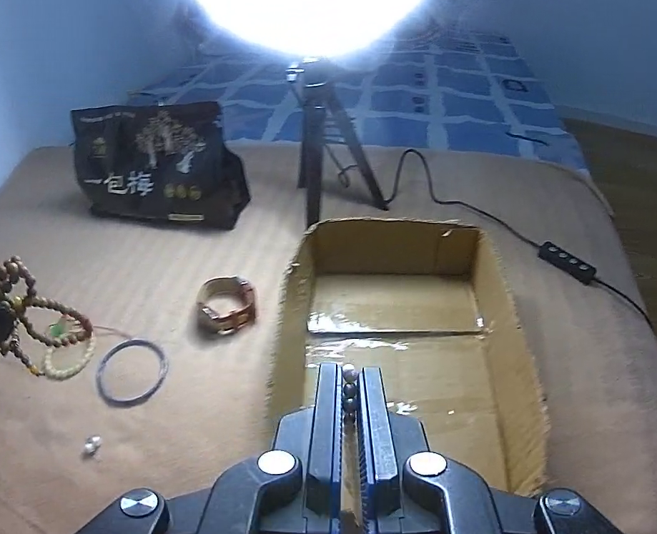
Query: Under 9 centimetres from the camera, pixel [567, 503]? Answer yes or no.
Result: Yes.
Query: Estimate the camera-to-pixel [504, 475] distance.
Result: 27.2 centimetres.
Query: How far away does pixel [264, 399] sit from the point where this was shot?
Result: 34.3 centimetres.
